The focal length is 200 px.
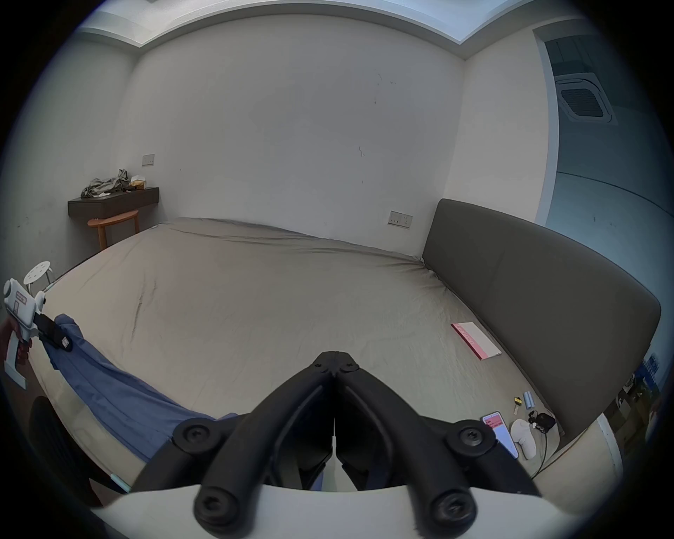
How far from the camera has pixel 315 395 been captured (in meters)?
0.07

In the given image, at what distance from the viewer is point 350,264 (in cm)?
107.8

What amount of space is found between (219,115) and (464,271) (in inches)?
75.54

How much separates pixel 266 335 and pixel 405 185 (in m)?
1.30

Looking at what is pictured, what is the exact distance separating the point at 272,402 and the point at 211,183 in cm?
161.3

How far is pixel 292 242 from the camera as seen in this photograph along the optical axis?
1207mm

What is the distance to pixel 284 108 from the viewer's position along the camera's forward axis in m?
1.03

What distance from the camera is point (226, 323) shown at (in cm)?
49.5

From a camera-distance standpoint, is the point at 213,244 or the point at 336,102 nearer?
the point at 213,244

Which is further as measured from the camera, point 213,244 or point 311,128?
point 311,128

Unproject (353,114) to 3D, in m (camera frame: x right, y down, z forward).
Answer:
(0.109, -1.040, 1.071)

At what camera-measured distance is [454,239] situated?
1076 mm

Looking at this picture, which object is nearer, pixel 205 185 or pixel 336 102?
pixel 336 102

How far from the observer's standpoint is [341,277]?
0.92 meters

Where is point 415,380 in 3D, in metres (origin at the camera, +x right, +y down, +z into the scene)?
(0.207, 0.291, 0.449)

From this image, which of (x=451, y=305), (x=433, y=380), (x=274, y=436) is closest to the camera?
(x=274, y=436)

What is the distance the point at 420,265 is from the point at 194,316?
133.2 cm

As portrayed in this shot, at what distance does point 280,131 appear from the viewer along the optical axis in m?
1.10

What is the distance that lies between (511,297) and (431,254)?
2.424 ft

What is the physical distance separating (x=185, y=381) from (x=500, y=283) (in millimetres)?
1125

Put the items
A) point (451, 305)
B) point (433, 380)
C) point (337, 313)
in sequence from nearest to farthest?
point (433, 380) → point (337, 313) → point (451, 305)

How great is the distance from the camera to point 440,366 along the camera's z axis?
504mm

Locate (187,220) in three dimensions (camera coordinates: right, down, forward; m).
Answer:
(-1.144, -0.381, 1.219)
